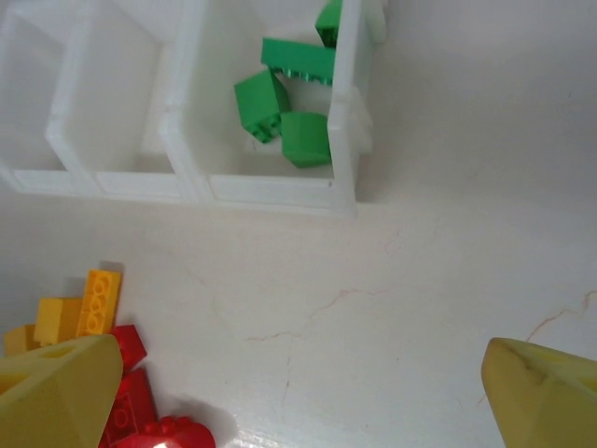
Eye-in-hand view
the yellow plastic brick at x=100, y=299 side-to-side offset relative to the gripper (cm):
left by 18
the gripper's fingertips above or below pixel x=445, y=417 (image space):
above
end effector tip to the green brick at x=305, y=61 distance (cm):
23
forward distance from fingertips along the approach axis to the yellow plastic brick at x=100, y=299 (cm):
19
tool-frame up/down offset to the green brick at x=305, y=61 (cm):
up by 6
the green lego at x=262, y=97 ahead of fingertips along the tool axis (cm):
21
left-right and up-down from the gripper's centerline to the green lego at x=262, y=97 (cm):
left by 3; up by 3
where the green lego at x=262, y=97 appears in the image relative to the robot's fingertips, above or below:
above
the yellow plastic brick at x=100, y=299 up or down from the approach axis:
down
